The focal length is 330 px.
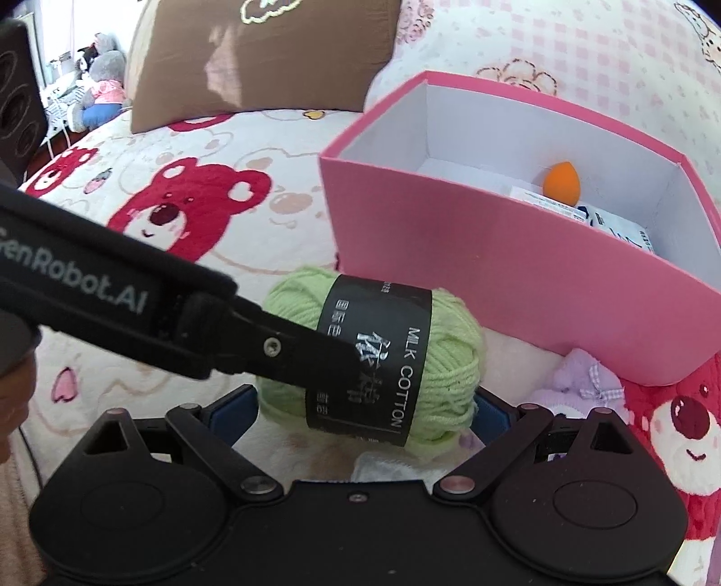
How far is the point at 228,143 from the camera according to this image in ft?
1.47

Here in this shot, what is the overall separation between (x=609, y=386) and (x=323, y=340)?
0.564 ft

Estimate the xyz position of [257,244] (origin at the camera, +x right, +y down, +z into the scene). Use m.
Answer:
(-0.093, -0.060, 0.299)

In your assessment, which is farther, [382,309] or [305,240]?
[305,240]

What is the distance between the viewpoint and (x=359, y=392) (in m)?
0.11

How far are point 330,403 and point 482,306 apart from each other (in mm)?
136

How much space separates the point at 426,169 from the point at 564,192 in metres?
0.15

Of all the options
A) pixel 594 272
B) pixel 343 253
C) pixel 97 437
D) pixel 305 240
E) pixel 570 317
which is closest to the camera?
pixel 97 437

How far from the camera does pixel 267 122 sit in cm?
46.9

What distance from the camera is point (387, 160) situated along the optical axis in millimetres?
258

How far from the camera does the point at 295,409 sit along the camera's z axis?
0.12 metres

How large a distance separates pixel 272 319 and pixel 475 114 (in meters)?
0.32

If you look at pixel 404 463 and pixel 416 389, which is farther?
pixel 404 463

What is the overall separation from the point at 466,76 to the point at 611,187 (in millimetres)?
188

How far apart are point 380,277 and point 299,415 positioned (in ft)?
0.45

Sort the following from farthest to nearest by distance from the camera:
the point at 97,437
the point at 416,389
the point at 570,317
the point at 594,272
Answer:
1. the point at 570,317
2. the point at 594,272
3. the point at 416,389
4. the point at 97,437

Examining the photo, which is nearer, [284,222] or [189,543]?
[189,543]

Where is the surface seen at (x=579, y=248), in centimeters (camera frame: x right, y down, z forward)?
(10.9, -3.0, 13.3)

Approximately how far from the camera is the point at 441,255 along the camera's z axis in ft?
0.62

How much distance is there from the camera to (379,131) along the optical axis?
229 mm

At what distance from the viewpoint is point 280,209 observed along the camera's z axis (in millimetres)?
330

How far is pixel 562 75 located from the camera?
24.4 cm

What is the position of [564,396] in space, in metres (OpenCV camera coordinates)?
(0.115, 0.048, 0.153)
